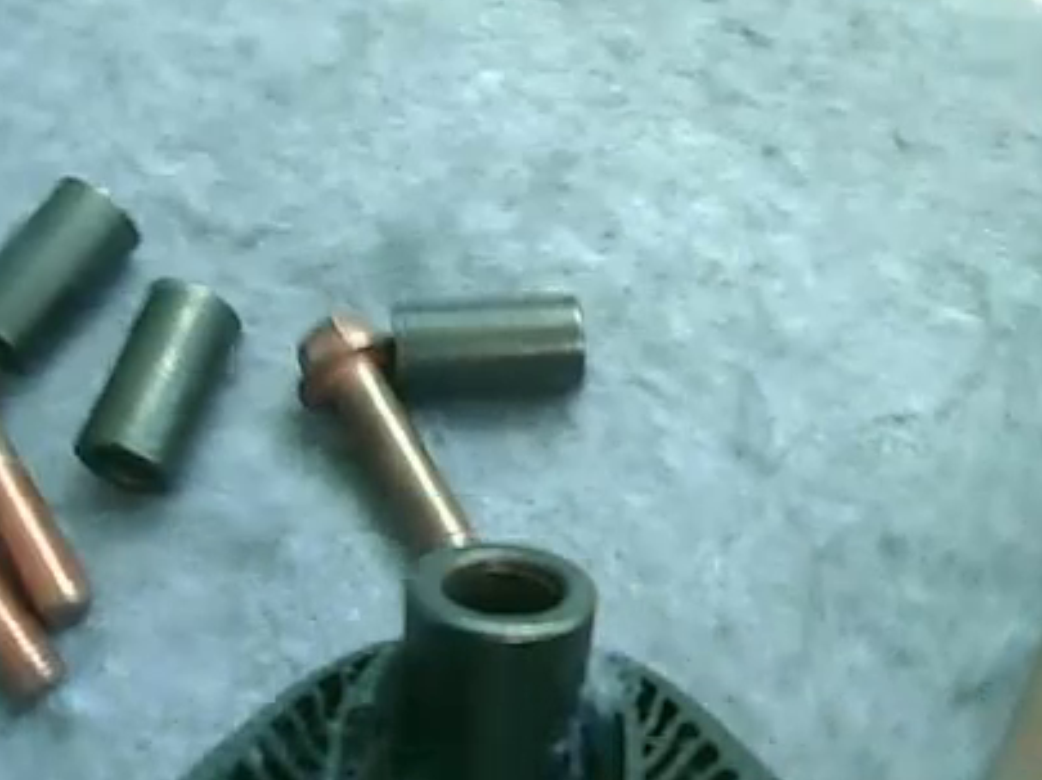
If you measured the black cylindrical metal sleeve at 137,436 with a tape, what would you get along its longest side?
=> roughly 38 mm
